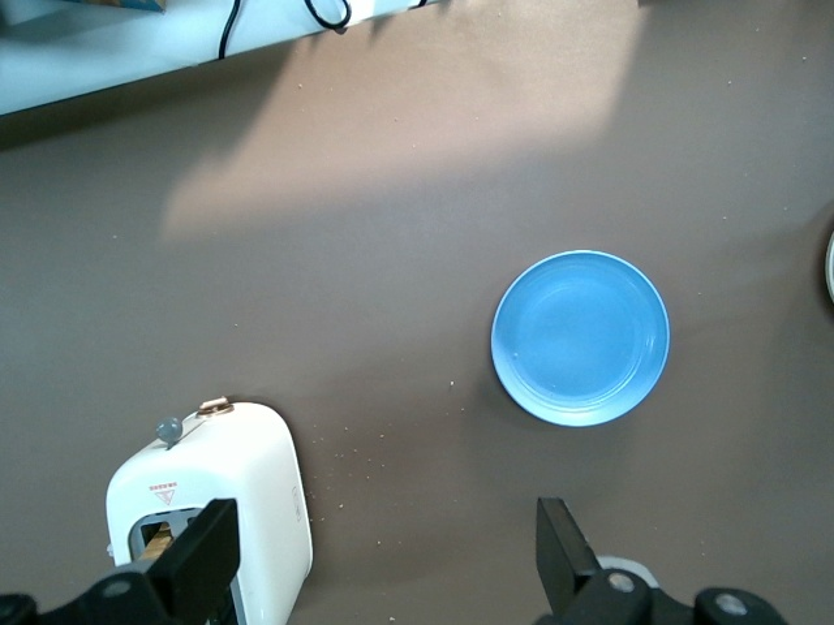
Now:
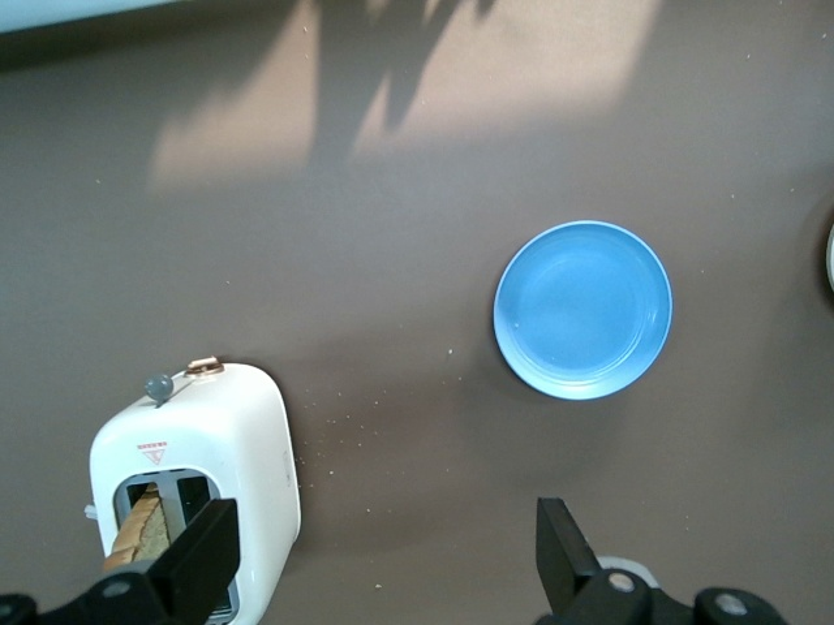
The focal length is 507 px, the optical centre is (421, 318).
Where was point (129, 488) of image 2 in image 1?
[143, 528]
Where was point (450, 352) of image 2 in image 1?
[451, 383]
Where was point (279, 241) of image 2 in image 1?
[283, 283]
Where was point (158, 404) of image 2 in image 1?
[168, 446]
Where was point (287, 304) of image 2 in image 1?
[292, 343]
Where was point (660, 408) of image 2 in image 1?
[665, 431]
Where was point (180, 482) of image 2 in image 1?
[190, 521]
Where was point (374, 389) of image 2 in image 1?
[379, 423]
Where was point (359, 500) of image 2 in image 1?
[369, 532]
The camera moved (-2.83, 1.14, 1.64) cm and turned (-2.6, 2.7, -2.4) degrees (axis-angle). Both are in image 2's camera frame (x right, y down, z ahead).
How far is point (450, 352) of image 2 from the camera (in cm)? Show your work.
Match in image 1: (451, 383)
Lens distortion: small
Without the rotation = (451, 383) rotated by (2.6, -2.7, 2.4) degrees = (425, 360)
Disparity in x = 425 - 450 = -25 px
Pixels from centre = 425 - 421 = 4 px
Depth = (focal length * move right - pixels from centre * move ahead) / disparity = (507 * (-2.83) - 4 * 1.64) / (-25) = (-1434.81 - 6.56) / (-25) = -1441.37 / (-25) = 57.7 cm
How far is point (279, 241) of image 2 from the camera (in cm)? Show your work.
Match in image 1: (283, 283)
Lens distortion: small
Without the rotation = (283, 283) rotated by (2.6, -2.7, 2.4) degrees = (258, 253)
Disparity in x = 258 - 279 = -21 px
Pixels from centre = 258 - 421 = -163 px
Depth = (focal length * move right - pixels from centre * move ahead) / disparity = (507 * (-2.83) - (-163) * 1.64) / (-21) = (-1434.81 - (-267.32)) / (-21) = -1167.49 / (-21) = 55.6 cm
